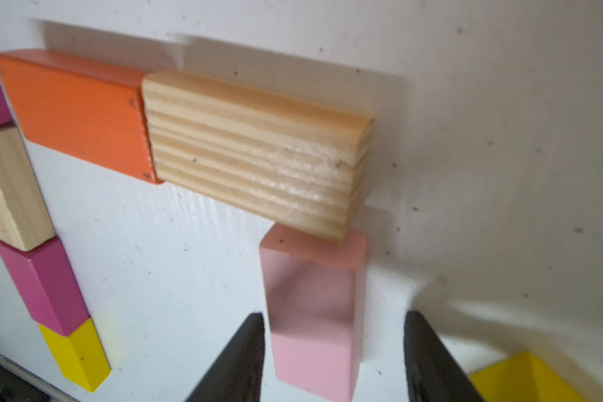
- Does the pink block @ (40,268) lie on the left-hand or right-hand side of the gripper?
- Left
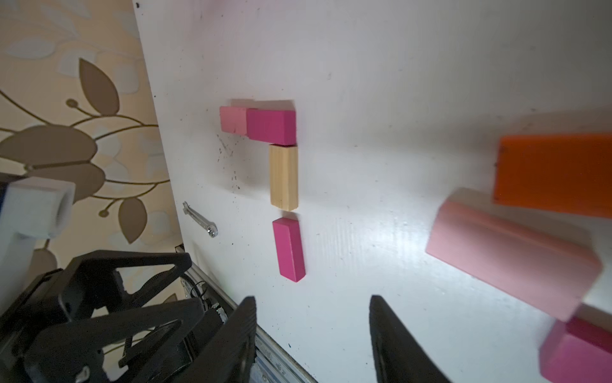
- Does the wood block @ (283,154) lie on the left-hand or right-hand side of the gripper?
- Left
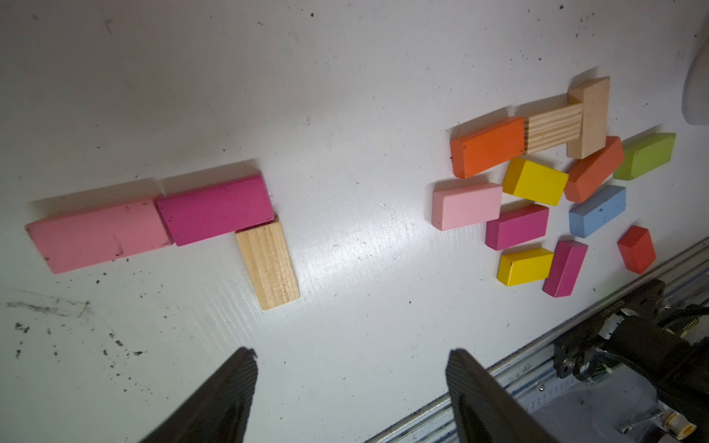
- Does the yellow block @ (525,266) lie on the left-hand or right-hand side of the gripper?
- Right
